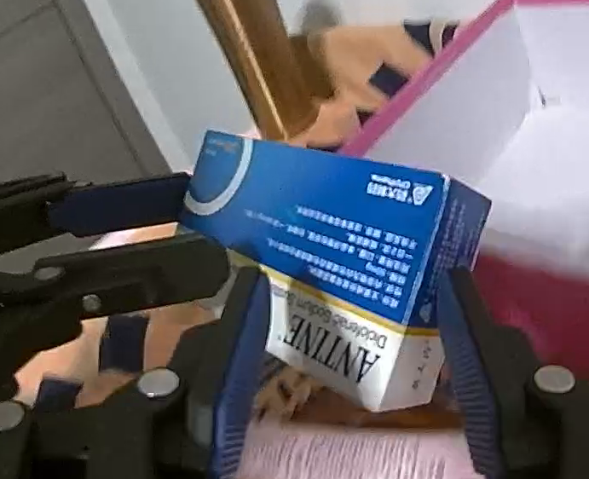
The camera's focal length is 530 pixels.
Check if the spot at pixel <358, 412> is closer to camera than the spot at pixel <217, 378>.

no

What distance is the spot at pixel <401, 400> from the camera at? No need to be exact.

0.13 m

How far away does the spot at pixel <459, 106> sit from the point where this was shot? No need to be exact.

0.32 m

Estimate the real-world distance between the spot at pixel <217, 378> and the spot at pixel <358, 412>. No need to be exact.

0.19 m

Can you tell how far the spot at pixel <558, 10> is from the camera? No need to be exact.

0.31 m

